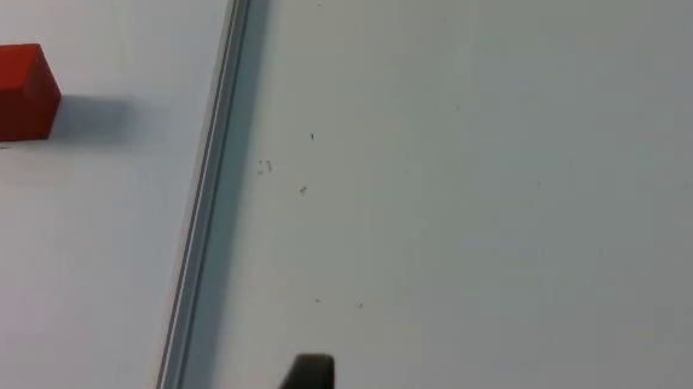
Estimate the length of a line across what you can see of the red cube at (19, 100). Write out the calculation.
True size ≈ 6.8 cm
Opposite edges: (19, 45), (19, 140)
Apparent size = 140 − 45 = 95 px
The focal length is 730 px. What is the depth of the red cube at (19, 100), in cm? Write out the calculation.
Depth = focal length × true size / apparent size = 730 × 6.8 / 95 = 52.3 cm
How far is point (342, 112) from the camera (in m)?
0.56
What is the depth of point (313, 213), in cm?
49.9
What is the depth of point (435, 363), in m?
0.42
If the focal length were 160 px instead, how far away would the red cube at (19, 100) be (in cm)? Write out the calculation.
Depth = focal length × true size / apparent size = 160 × 6.8 / 95 = 11.5 cm
